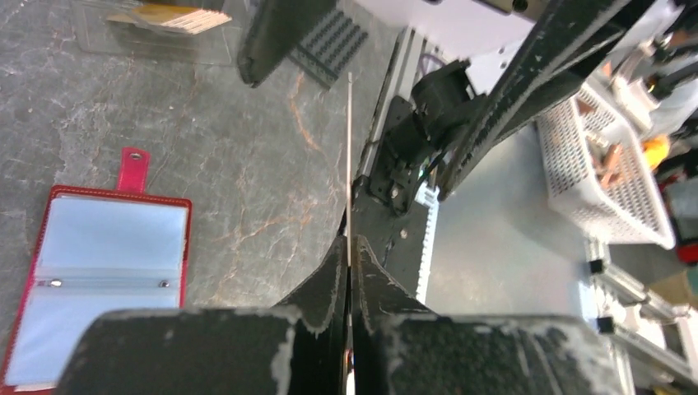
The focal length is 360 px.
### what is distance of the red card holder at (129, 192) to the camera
around 0.307 metres

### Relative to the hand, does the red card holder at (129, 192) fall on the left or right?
left

